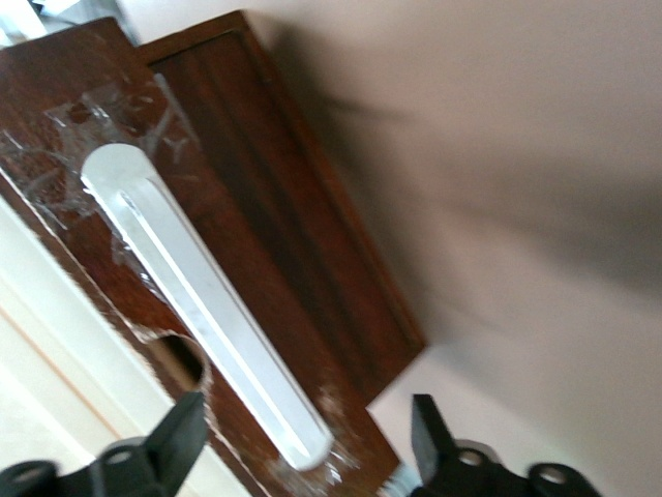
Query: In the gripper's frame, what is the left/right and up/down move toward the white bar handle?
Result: Left 5.4 centimeters; up 1.8 centimeters.
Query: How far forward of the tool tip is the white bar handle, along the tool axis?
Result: Approx. 5.1 centimeters.
